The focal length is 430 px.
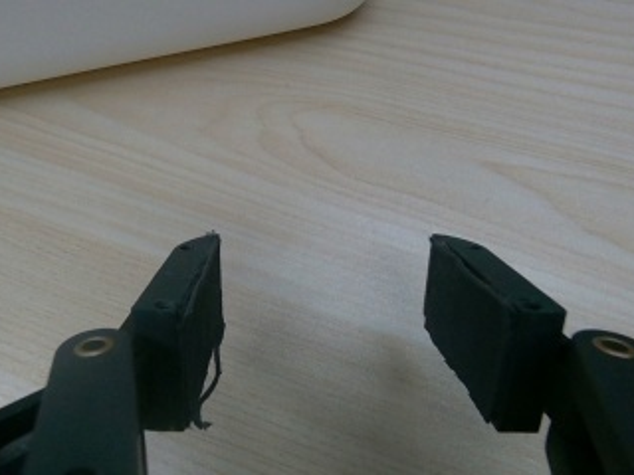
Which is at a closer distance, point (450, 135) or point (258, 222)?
point (258, 222)

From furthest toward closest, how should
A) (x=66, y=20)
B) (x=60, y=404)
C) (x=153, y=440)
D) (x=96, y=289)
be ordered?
1. (x=66, y=20)
2. (x=96, y=289)
3. (x=153, y=440)
4. (x=60, y=404)

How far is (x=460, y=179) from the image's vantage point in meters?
0.147

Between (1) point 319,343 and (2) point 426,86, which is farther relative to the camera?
(2) point 426,86

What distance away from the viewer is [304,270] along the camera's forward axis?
129 millimetres

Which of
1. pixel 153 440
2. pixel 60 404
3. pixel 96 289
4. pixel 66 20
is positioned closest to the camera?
pixel 60 404

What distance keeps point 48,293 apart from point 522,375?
12.3cm

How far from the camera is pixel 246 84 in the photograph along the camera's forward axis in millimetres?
165

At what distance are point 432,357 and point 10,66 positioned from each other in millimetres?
173

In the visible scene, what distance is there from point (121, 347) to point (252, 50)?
14.6 centimetres

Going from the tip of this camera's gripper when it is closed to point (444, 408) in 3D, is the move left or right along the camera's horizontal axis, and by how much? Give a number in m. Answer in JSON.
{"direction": "right", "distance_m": 0.032}

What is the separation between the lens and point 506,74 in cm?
17.2

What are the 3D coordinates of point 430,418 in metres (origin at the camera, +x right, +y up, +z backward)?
(0.029, -0.046, -0.111)

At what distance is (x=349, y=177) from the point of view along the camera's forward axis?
14.6cm

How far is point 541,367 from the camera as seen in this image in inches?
2.80

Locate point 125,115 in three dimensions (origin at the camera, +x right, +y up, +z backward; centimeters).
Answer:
(-7.2, 4.6, -15.6)

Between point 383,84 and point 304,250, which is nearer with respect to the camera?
point 304,250

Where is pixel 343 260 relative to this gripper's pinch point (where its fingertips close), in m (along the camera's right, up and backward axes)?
(0.007, 0.000, -0.018)

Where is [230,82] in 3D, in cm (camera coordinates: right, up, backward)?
(-3.4, 6.1, -16.6)

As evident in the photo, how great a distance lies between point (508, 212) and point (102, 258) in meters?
0.128

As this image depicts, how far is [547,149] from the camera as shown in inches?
6.09

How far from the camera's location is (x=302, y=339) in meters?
0.119

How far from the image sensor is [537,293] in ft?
0.242

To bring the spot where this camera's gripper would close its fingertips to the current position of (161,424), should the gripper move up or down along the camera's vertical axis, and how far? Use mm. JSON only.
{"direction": "down", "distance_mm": 25}

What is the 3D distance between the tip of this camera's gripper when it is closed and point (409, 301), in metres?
0.031

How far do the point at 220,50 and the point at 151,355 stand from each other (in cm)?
14.4

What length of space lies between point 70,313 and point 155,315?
0.070 m
